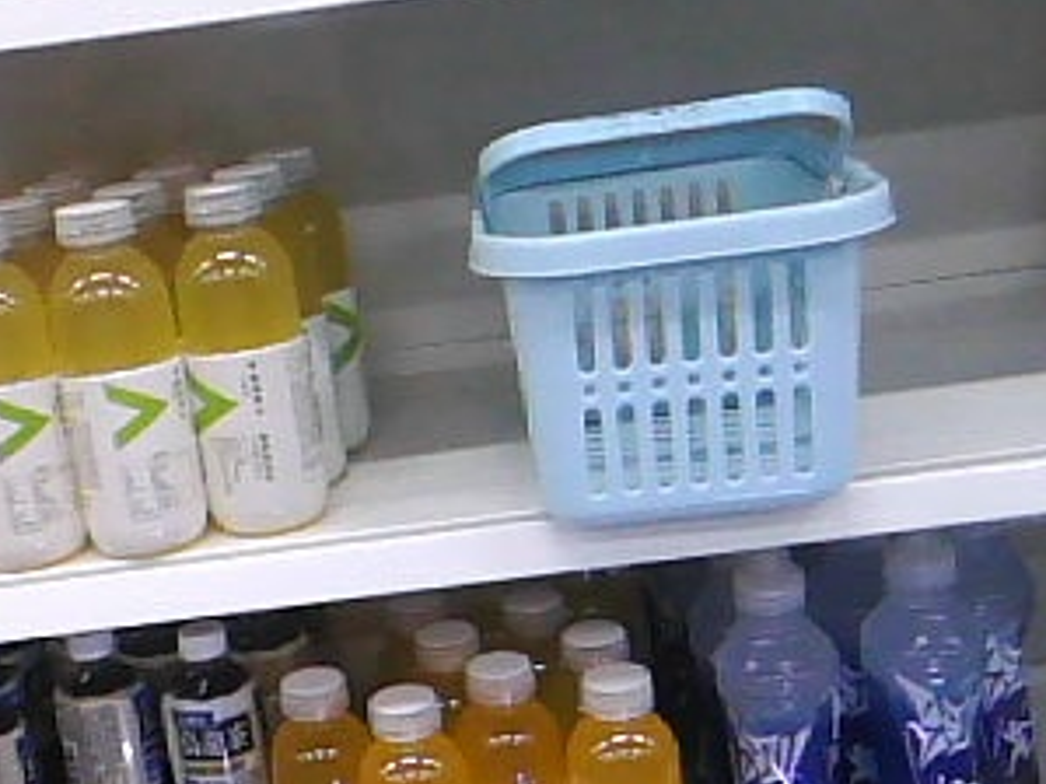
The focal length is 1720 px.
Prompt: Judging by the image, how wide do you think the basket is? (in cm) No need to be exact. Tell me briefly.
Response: Close to 16 cm.

